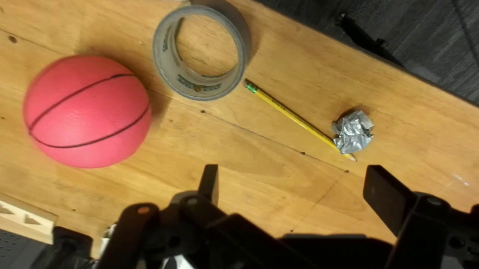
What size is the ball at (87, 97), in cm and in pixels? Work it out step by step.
Real size: about 11.0 cm
Opposite edges: (87, 55), (87, 167)
Size in pixels = 167 - 55 = 112 px
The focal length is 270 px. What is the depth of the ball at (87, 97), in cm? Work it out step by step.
Distance from the camera = focal length * real size / size in pixels = 270 * 11.0 / 112 = 26.5 cm
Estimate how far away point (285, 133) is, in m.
0.355
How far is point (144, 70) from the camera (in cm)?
32.5
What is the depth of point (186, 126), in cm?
36.5
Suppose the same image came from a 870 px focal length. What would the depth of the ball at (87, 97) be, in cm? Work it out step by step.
Distance from the camera = focal length * real size / size in pixels = 870 * 11.0 / 112 = 85.4 cm
